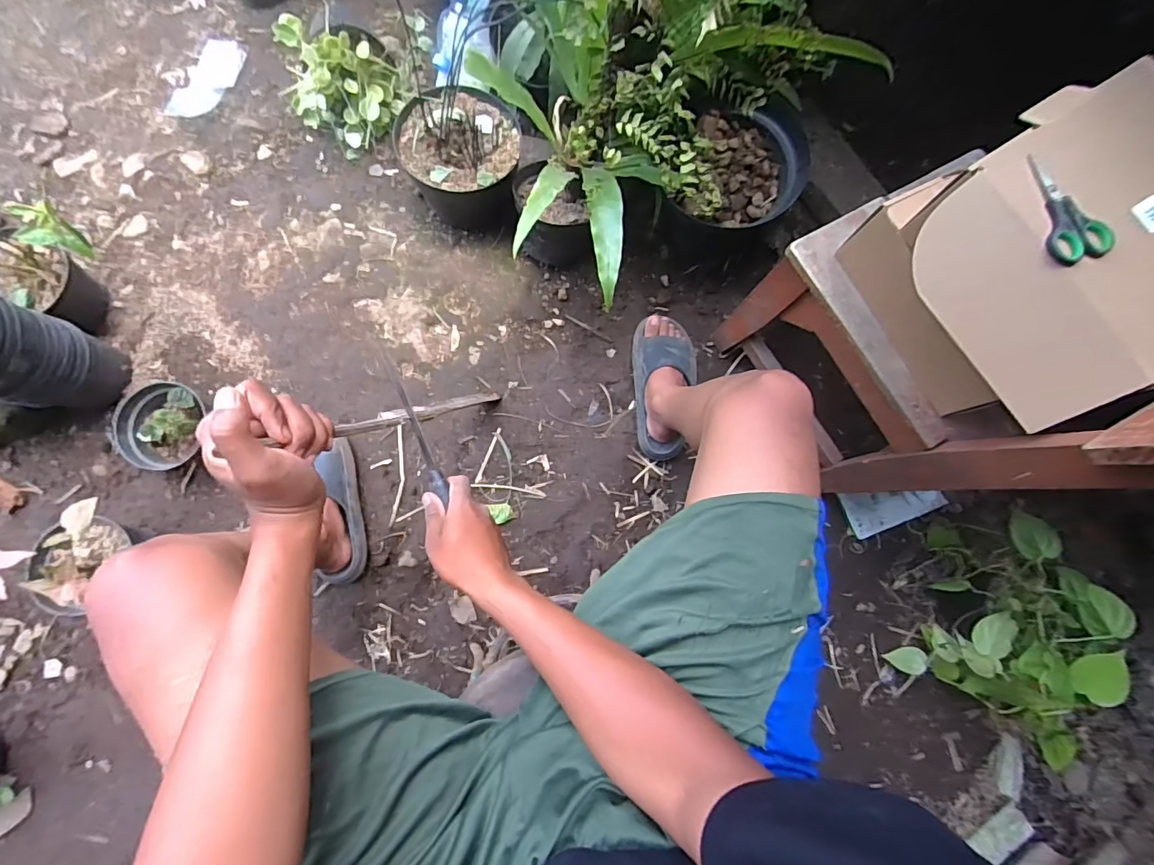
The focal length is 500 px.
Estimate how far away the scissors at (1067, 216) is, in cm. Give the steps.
Opposite edges: (1027, 160), (1116, 240)
True size parallel to the image plane ~ 11.3 cm
Size in the image = sqrt((1116 - 1027)**2 + (240 - 160)**2) = 120 px
Distance = focal length * true size / size in the image = 500 * 11.3 / 120 = 47.1 cm
